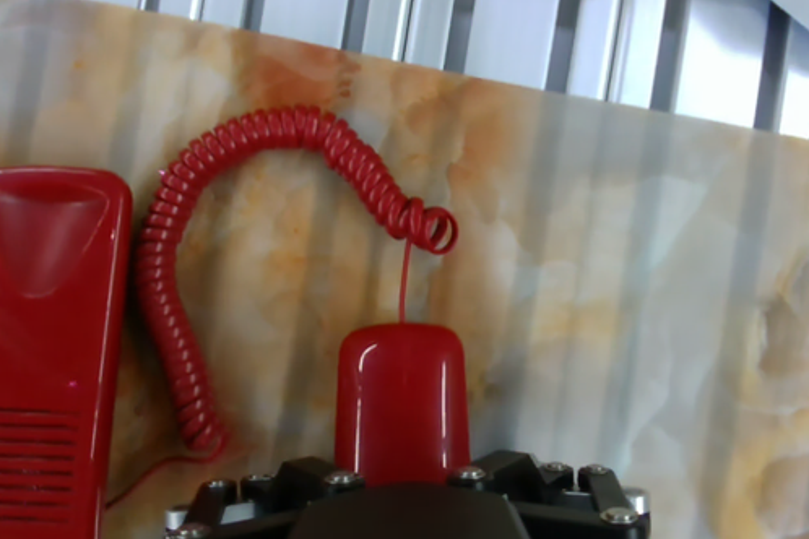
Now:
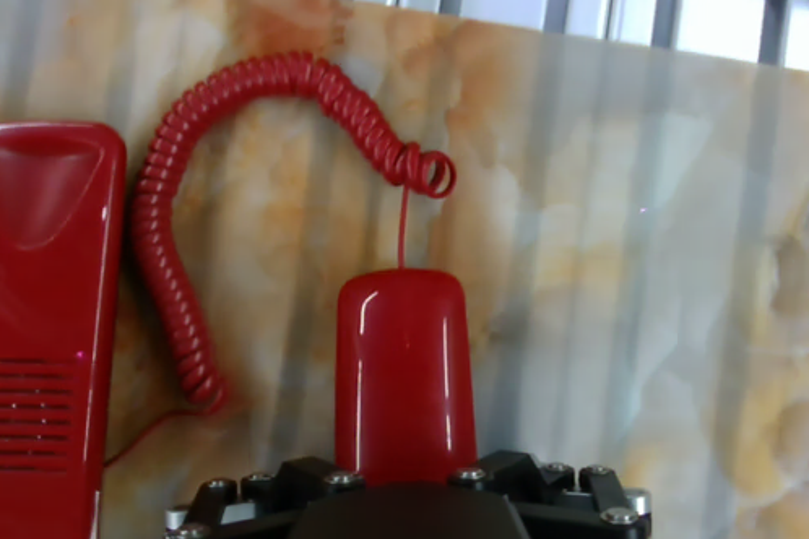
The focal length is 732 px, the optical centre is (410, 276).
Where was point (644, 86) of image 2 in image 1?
[642, 148]
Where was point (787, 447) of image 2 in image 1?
[770, 503]
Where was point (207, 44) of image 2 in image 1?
[213, 93]
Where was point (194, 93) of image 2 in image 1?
[201, 143]
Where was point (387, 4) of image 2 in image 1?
[393, 59]
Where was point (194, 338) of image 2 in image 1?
[195, 386]
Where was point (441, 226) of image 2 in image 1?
[441, 279]
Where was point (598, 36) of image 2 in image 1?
[599, 98]
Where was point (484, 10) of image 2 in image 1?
[488, 69]
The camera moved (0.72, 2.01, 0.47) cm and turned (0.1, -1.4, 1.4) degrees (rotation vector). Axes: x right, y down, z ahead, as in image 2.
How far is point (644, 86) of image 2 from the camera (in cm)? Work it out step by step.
In image 1: (642, 148)
Lens distortion: small
With the camera's turn undone = (642, 148) rotated by (-0.1, 1.4, -1.4) degrees = (659, 142)
Shift in y = 142 - 86 = 56 px
Pixels from centre = 142 - 276 = -134 px
Depth = (focal length * move down - pixels from centre * move ahead) / shift = (732 * 2.01 - (-134) * 0.47) / 56 = (1471.32 - (-62.98)) / 56 = 1534.3 / 56 = 27.4 cm
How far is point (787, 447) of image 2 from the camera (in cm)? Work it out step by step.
In image 1: (770, 503)
Lens distortion: small
With the camera's turn undone = (770, 503) rotated by (-0.1, 1.4, -1.4) degrees = (798, 498)
Shift in y = 498 - 447 = 51 px
Pixels from centre = 498 - 276 = 222 px
Depth = (focal length * move down - pixels from centre * move ahead) / shift = (732 * 2.01 - 222 * 0.47) / 51 = (1471.32 - 104.34) / 51 = 1366.98 / 51 = 26.8 cm
